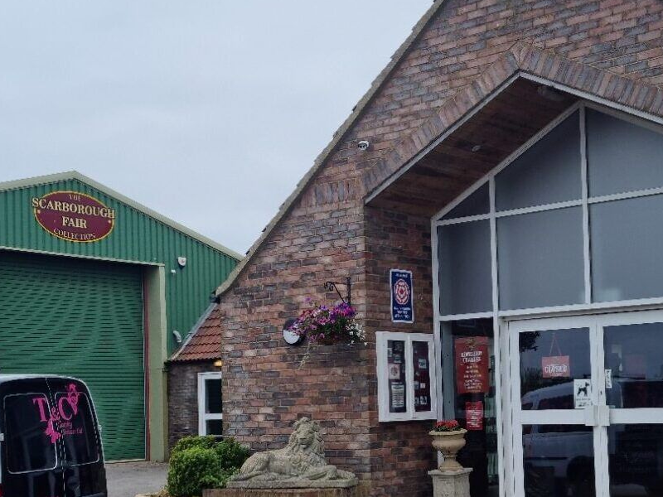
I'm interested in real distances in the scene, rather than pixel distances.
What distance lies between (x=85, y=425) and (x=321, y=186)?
468 cm

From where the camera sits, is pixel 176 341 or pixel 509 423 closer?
pixel 509 423

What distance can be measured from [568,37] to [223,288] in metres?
4.92

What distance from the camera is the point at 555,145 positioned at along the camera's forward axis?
12.6 metres

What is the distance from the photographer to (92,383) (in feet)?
88.9

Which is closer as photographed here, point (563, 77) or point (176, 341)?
point (563, 77)

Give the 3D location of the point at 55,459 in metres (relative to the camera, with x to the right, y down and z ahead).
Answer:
(-2.17, 1.66, 9.01)

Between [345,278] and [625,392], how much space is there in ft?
10.6

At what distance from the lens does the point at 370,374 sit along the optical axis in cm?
1233

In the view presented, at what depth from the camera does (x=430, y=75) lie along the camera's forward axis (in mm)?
12677

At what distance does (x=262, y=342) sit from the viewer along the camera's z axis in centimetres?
1326

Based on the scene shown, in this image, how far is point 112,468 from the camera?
25949 millimetres

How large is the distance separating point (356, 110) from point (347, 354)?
9.07 ft

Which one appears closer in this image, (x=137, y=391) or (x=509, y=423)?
(x=509, y=423)

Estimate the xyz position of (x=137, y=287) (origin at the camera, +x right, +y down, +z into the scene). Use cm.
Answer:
(-482, 99, 2877)

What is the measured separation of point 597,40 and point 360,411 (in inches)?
176

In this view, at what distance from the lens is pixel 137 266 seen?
28719 mm

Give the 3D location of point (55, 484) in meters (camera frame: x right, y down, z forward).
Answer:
(-2.15, 1.85, 8.95)

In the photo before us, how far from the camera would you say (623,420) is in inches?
466

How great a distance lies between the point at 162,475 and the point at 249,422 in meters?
10.9

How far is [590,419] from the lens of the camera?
12.1 m
